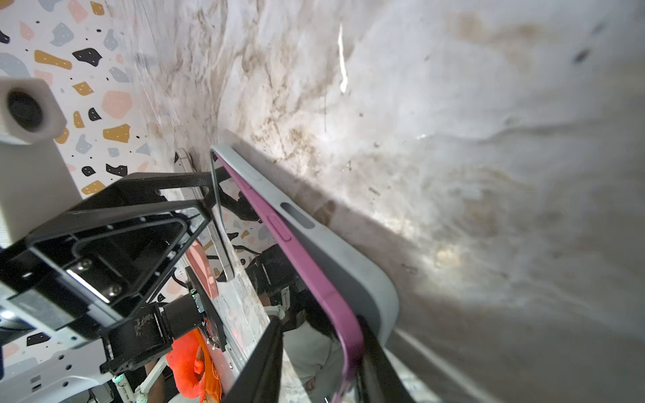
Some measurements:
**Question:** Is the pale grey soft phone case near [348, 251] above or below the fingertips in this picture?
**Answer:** above

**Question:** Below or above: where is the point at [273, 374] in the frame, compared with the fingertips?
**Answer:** below

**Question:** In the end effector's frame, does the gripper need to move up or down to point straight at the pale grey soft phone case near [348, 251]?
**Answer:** up

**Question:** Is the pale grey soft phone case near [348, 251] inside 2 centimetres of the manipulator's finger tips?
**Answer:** no

